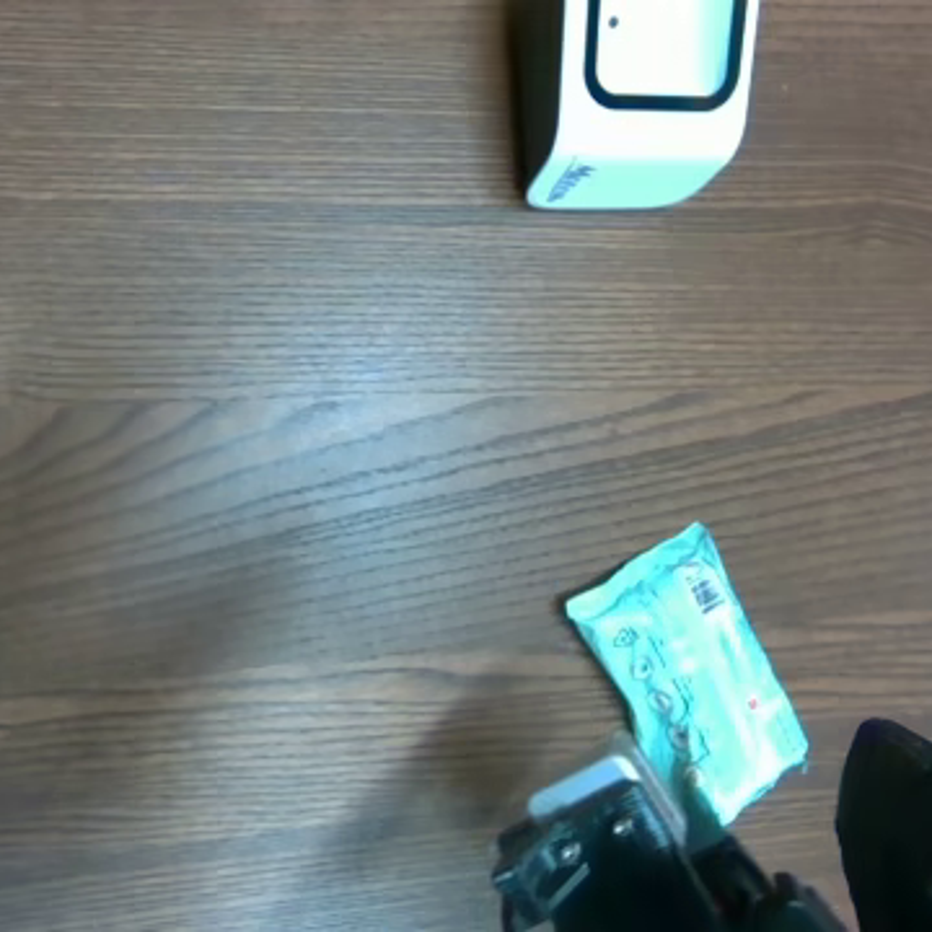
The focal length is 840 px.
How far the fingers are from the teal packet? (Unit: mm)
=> The fingertips are 343 mm from the teal packet.
